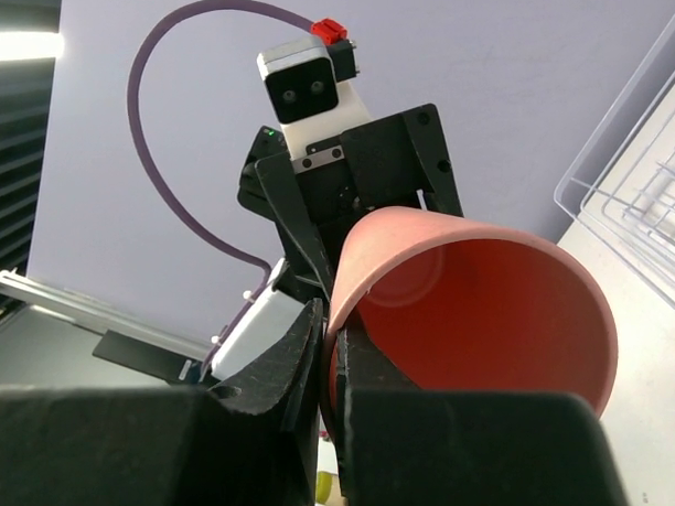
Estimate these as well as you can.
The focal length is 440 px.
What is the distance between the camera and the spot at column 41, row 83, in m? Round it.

Depth: 2.81m.

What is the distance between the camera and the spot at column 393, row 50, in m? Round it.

Depth: 0.64m.

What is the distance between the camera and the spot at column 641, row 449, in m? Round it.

Depth: 0.44m.

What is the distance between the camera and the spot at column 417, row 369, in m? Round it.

Depth: 0.19m.

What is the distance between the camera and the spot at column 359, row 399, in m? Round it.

Depth: 0.03m.

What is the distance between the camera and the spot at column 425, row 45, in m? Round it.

Depth: 0.63m.

